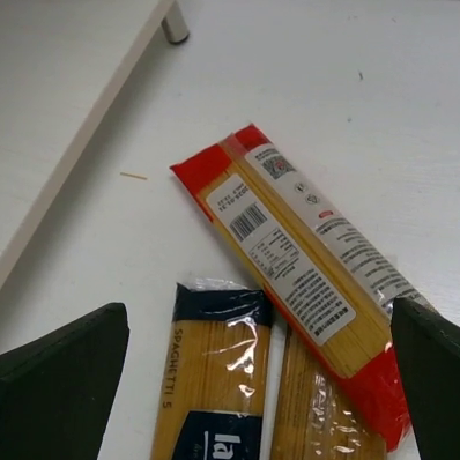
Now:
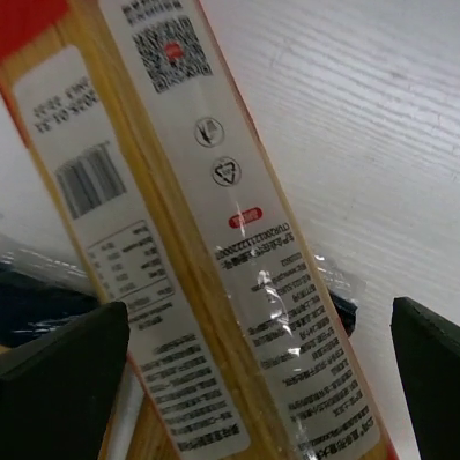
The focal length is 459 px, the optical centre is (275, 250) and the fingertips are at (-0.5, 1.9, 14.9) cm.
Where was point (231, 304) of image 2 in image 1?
[328, 248]
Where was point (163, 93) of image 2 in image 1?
[277, 179]
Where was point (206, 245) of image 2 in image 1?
[310, 228]
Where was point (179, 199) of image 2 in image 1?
[293, 212]
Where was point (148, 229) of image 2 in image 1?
[280, 231]
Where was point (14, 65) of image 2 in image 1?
[205, 191]
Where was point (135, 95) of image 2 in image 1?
[265, 182]
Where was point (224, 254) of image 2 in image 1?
[320, 229]
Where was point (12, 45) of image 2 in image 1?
[205, 183]
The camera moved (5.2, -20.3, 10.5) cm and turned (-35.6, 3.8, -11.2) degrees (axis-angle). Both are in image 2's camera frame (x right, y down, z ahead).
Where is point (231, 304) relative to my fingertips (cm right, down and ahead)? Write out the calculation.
In image 1: (328, 248)
Lens distortion: small
Without the rotation = (328, 248) rotated by (35.6, -3.8, 11.2) degrees = (337, -67)
Disparity in y = -67 - 304 = -371 px
Pixels from centre = -67 - 250 = -317 px
Depth = (focal length * move down - pixels from centre * move ahead) / disparity = (459 * (-20.3) - (-317) * 10.5) / (-371) = (-9317.7 - (-3328.5)) / (-371) = -5989.2 / (-371) = 16.1 cm
Right of the camera = (x - centre x) * depth / focal length = (231 - 275) * 16.1 / 459 = -1.5 cm
Down from the camera = (y - centre y) * depth / focal length = (304 - 250) * 16.1 / 459 = 1.9 cm
Offset = (right, down, depth) - fingertips = (-1.5, 1.9, 16.1) - (-0.5, 1.9, 14.9) = (-1.0, 0.0, 1.2) cm
Is that point where the fingertips would close? maybe
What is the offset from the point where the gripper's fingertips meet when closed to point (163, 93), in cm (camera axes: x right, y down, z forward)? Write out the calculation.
In image 1: (277, 179)
Lens distortion: small
Without the rotation = (277, 179) rotated by (35.6, -3.8, 11.2) degrees = (296, -198)
Disparity in y = -198 - 93 = -291 px
Pixels from centre = -198 - 250 = -448 px
Depth = (focal length * move down - pixels from centre * move ahead) / disparity = (459 * (-20.3) - (-448) * 10.5) / (-291) = (-9317.7 - (-4704)) / (-291) = -4613.7 / (-291) = 15.9 cm
Right of the camera = (x - centre x) * depth / focal length = (163 - 275) * 15.9 / 459 = -3.9 cm
Down from the camera = (y - centre y) * depth / focal length = (93 - 250) * 15.9 / 459 = -5.4 cm
Offset = (right, down, depth) - fingertips = (-3.9, -5.4, 15.9) - (-0.5, 1.9, 14.9) = (-3.4, -7.3, 1.0) cm
Is that point where the fingertips would close? no
